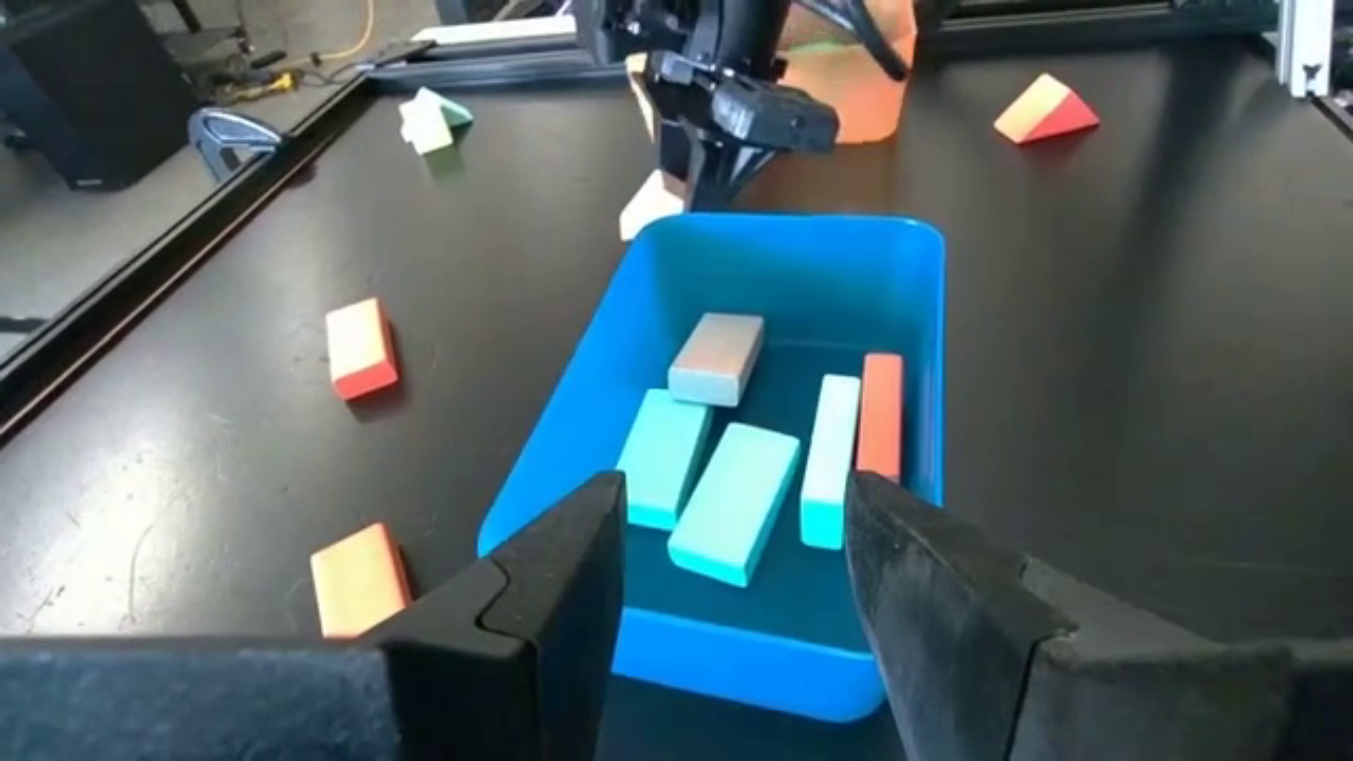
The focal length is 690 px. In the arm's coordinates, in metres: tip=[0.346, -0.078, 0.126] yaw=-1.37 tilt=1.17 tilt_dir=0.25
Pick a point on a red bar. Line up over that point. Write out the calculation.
Red bar: at (882, 413)
Going straight down, the gripper lands: below the picture
Error right in the picture ≈ 0.051 m
Error up in the picture ≈ 0.111 m
Picture right, in the arm's axes = (cos(yaw), sin(yaw)) = (cos(-1.37), sin(-1.37)) = (0.199, -0.980)
Picture up, in the arm's axes = (-sin(yaw), cos(yaw)) = (0.980, 0.199)
Move = error right × picture right + error up × picture up = 0.051 × (0.199, -0.980) + 0.111 × (0.980, 0.199) = (0.119, -0.028) m
New position = tip + move = (0.346, -0.078) + (0.119, -0.028) = (0.465, -0.106) m
Length of the move = √(0.119² + (-0.028)²) = 0.122 m
Lined up before the move (within 0.02 m)? 0.122 ≥ 0.02, so no
